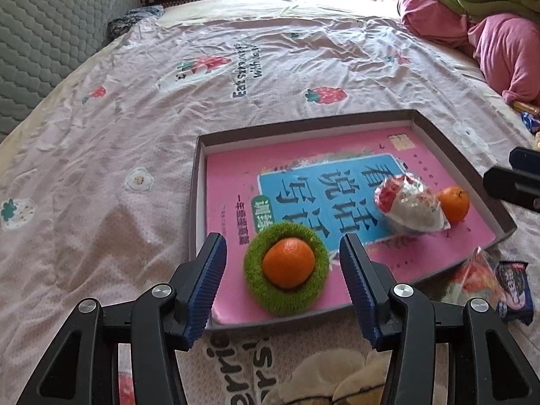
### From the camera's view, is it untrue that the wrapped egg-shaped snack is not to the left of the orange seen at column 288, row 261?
No.

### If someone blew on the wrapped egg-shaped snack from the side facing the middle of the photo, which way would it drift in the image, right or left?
Right.

